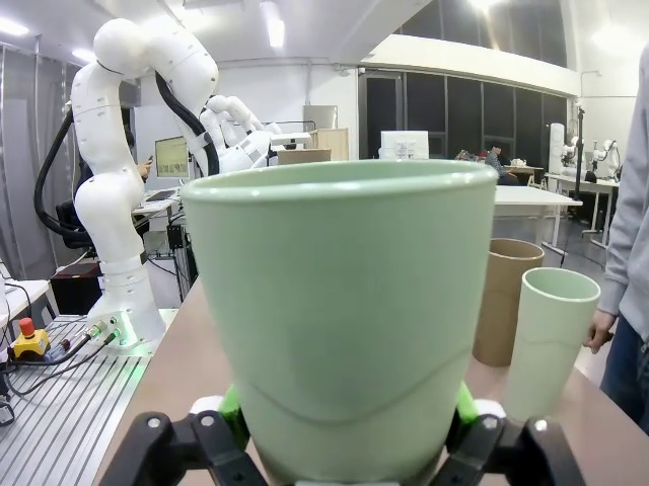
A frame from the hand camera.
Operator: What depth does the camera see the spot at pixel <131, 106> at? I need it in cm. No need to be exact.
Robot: I'd estimate 533 cm.
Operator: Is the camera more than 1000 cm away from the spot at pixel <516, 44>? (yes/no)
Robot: no
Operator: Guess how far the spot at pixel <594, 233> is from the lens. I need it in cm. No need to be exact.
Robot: The spot at pixel <594, 233> sits about 432 cm away.
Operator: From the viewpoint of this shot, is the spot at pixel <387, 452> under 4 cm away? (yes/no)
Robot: no
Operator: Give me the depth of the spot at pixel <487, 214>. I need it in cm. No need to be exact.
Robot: Somewhere near 7 cm.
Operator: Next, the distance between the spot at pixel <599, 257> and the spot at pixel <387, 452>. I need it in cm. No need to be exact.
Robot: 466 cm or so.
